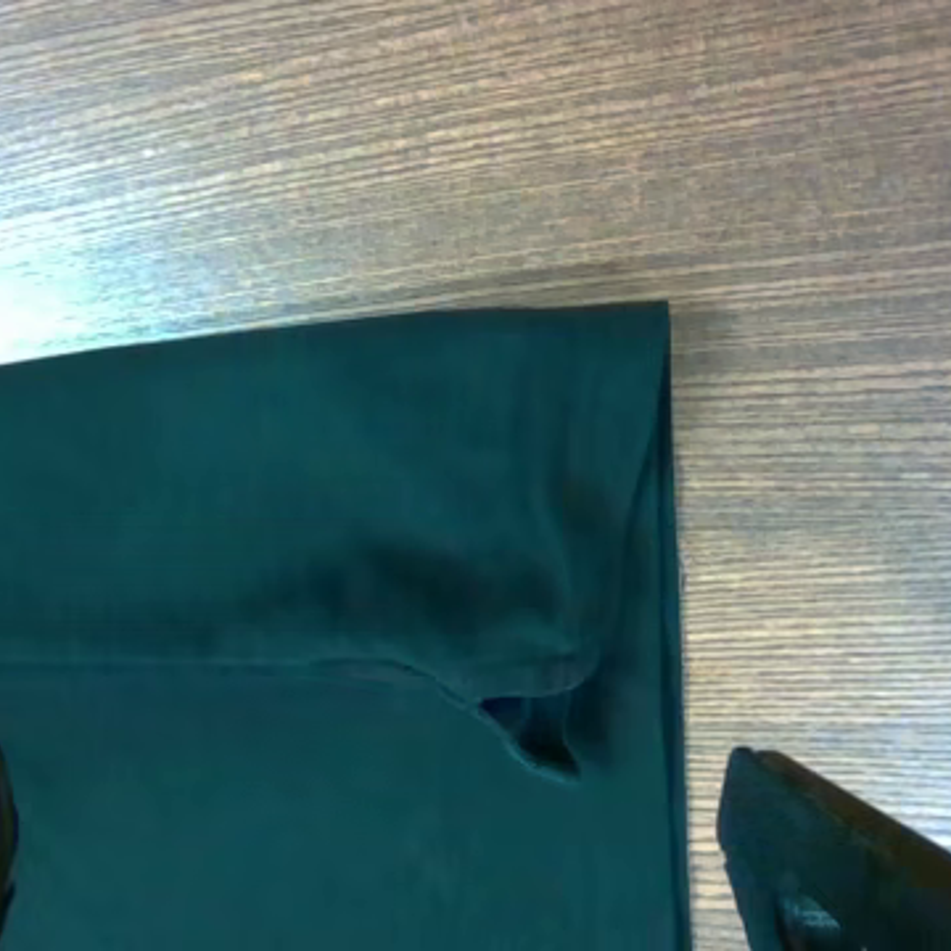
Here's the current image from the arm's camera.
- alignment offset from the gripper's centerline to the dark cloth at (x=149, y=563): 7.4cm left, 6.4cm down
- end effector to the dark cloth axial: 15.6cm
